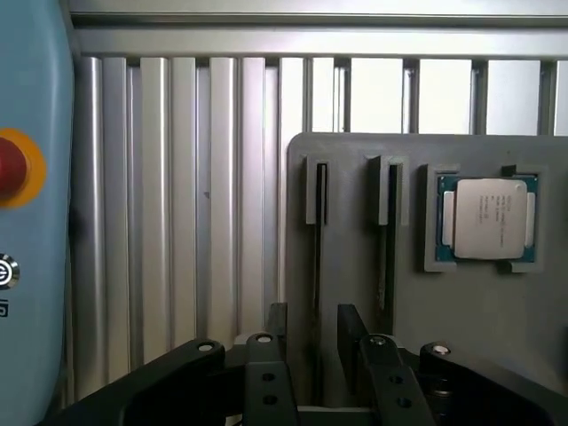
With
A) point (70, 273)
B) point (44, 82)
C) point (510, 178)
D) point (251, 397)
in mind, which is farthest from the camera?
point (70, 273)

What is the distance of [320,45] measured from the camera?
0.665ft

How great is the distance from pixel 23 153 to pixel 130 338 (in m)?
0.118

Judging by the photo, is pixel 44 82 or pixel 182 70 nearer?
pixel 44 82

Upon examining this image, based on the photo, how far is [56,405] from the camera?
208 mm

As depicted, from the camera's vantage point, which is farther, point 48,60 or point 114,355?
point 114,355

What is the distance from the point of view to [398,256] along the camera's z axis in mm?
184

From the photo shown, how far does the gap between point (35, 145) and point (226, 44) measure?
0.376ft

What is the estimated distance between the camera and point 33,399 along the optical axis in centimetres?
17.2

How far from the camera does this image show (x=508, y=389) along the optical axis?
80 mm

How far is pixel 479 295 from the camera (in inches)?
7.89

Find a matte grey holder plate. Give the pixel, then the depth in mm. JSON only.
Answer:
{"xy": [355, 151], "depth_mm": 199}

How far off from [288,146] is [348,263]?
0.247 ft

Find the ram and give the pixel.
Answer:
(319, 231)

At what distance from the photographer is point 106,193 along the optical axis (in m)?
0.208

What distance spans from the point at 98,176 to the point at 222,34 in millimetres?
111

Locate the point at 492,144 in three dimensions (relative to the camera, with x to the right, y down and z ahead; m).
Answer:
(0.119, -0.042, 0.197)

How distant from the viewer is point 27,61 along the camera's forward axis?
161 millimetres

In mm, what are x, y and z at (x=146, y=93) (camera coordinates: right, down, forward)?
(-80, -73, 205)
